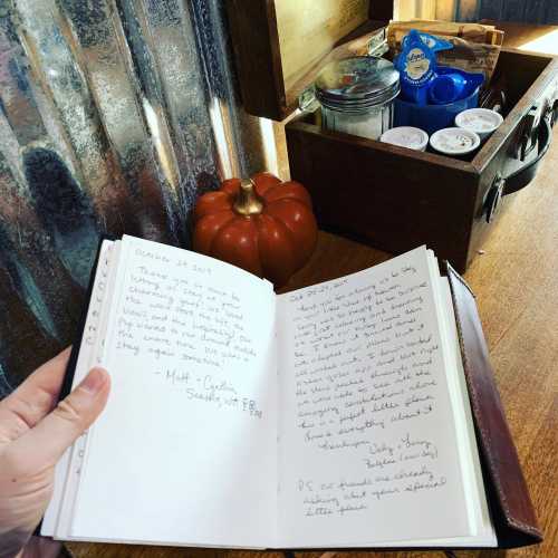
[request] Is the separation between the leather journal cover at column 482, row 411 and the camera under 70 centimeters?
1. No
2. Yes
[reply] 2.
